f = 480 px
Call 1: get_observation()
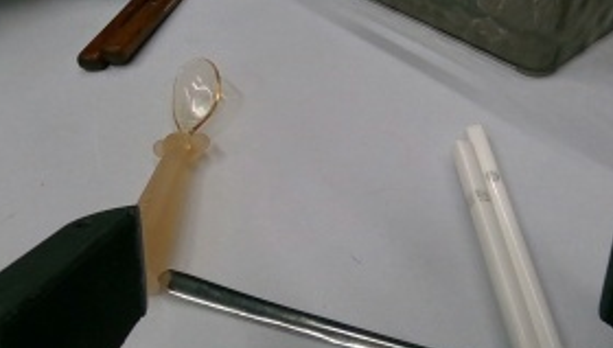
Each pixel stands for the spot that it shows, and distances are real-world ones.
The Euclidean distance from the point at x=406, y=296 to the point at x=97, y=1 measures 343 millimeters.
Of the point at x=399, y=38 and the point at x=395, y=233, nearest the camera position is the point at x=395, y=233.
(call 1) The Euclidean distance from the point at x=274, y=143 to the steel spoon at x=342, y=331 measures 100 millimeters.
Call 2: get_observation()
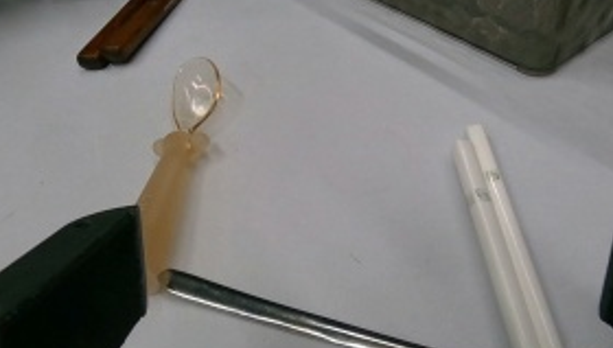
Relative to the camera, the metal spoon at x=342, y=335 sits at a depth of 150 millimeters.
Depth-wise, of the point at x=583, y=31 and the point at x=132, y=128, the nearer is the point at x=583, y=31.
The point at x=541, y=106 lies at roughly 207 millimeters from the camera.
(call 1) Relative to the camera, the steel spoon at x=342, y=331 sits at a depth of 151 millimeters.
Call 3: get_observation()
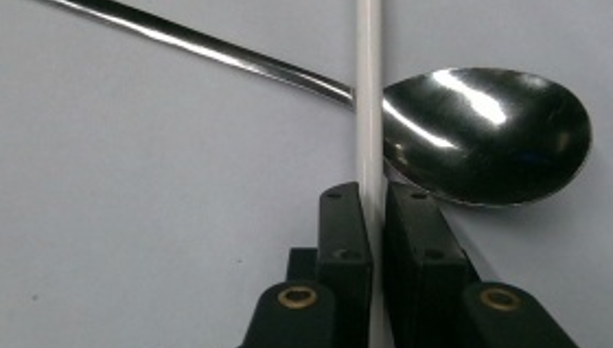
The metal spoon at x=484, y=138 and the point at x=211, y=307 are 69 millimeters apart.
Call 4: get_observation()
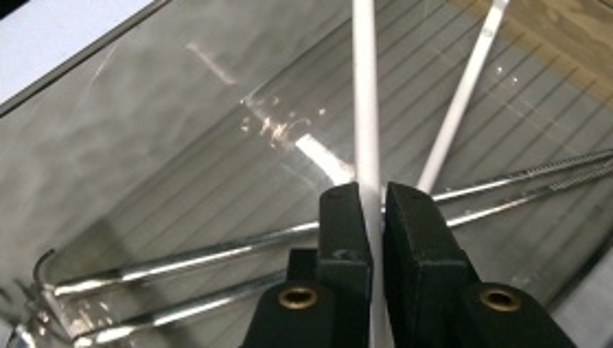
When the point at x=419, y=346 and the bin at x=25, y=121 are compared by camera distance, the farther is the bin at x=25, y=121.
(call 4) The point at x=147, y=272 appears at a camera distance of 194 millimeters.
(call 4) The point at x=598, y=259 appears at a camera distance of 182 millimeters.
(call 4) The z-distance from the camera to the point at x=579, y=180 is 194 millimeters.
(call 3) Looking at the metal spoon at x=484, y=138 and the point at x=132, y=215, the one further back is the point at x=132, y=215.
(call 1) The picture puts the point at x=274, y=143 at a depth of 222 millimeters.
